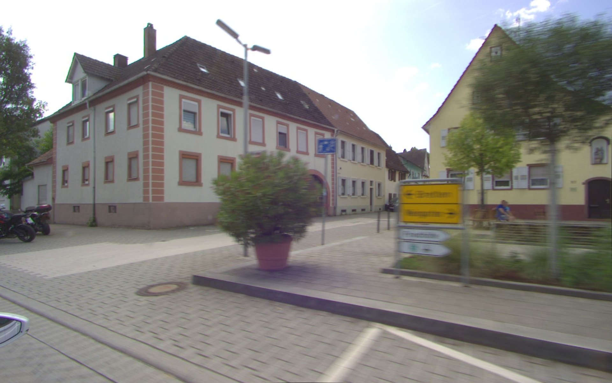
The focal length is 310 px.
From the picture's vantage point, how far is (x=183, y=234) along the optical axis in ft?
42.6

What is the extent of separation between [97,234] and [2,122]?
5107mm

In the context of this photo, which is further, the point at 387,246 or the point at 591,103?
the point at 387,246

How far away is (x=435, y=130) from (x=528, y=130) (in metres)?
19.0

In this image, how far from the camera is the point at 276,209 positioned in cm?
510

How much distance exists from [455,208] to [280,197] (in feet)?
8.77

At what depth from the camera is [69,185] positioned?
20.6m

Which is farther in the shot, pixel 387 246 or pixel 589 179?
pixel 589 179

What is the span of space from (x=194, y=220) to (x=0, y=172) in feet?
67.2

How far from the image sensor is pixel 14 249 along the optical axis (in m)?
9.63

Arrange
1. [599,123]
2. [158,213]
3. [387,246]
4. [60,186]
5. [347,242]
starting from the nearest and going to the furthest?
1. [599,123]
2. [387,246]
3. [347,242]
4. [158,213]
5. [60,186]

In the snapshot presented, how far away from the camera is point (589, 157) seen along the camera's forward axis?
18.7m

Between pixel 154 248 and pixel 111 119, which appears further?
pixel 111 119

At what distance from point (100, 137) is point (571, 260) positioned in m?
21.2

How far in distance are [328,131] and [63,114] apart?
18.6 metres

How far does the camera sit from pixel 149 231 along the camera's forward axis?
46.5 feet

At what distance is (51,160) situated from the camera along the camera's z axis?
873 inches

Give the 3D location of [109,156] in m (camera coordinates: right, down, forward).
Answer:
(-11.05, -2.18, 17.53)

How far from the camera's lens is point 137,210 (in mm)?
15712

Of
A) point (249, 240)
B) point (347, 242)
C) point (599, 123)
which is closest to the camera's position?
point (599, 123)

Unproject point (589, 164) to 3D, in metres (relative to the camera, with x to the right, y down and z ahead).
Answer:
(16.94, -1.88, 18.70)

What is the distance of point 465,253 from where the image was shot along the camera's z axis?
15.6ft

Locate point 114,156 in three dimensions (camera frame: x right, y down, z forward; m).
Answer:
(-10.53, -2.12, 17.15)
